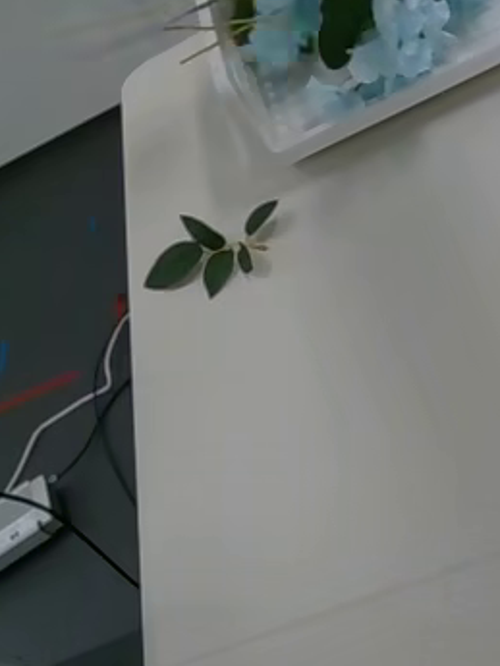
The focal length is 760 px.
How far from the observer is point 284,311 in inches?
26.92

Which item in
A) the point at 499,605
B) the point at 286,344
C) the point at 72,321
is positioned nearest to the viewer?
the point at 499,605

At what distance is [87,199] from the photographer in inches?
98.26

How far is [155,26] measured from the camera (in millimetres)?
2473

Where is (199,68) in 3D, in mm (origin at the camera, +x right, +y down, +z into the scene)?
(-70, -368, 1043)

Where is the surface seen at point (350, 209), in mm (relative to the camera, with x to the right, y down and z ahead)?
(96, -119, 727)

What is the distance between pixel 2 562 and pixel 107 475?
0.282 metres

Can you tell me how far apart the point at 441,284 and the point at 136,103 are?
24.27 inches

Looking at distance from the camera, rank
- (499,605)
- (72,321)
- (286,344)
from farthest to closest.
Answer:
(72,321), (286,344), (499,605)

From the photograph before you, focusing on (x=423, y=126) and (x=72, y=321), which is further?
(x=72, y=321)

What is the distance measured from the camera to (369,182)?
0.739 m

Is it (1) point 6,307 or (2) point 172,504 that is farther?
(1) point 6,307

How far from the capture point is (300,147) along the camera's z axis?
0.761 meters

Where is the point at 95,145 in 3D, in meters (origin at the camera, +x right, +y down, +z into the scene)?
(-0.554, -0.674, 2.703)

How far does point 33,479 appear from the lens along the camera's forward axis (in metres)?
1.692

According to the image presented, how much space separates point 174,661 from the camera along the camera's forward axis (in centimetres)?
52.9

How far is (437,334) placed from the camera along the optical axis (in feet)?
1.950

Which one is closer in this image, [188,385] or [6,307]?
[188,385]

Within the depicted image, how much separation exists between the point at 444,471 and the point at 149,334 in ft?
1.101

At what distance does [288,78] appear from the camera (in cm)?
90.7

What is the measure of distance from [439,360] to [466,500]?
0.388 feet

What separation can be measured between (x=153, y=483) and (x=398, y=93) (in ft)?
1.418

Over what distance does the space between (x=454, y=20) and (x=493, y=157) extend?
0.207m
